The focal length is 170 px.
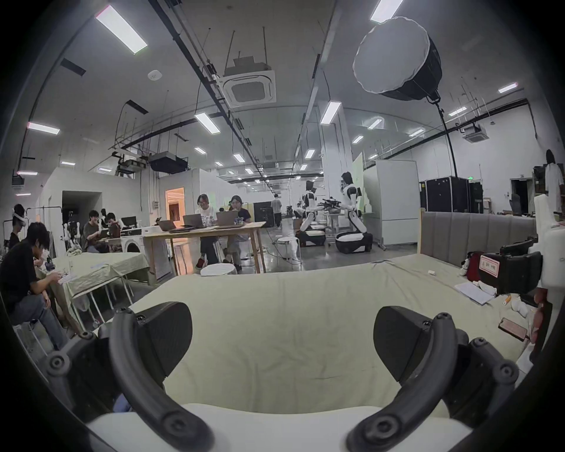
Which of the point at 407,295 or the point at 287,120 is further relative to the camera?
the point at 287,120

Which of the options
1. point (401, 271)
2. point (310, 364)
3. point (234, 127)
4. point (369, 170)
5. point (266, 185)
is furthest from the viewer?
point (266, 185)

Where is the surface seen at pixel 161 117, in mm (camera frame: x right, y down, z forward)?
(-4387, -3933, 4150)

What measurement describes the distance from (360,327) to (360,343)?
0.08 metres

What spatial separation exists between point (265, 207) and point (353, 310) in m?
7.38

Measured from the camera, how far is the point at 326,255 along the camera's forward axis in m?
3.04

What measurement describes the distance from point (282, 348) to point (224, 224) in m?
1.93

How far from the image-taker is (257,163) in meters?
8.14

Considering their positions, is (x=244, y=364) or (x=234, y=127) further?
(x=234, y=127)

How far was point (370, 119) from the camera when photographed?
5.84 metres

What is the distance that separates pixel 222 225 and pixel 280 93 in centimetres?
532.2

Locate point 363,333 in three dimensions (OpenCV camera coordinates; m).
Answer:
(0.272, 0.364, 0.450)

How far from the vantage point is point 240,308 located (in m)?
0.69

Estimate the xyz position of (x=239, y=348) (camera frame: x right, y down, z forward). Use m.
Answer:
(-0.142, 0.395, 0.437)

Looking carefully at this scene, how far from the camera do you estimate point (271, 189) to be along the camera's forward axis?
794.3 cm

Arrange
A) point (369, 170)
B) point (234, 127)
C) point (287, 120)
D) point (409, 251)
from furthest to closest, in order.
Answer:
point (287, 120), point (234, 127), point (369, 170), point (409, 251)

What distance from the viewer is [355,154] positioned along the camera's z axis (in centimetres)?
652.1

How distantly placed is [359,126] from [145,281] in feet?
27.91

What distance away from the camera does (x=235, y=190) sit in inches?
323.64

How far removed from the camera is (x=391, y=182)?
9.230 ft

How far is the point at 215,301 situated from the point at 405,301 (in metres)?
0.91

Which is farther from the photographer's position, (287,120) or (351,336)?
(287,120)

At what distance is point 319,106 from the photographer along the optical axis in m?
5.30
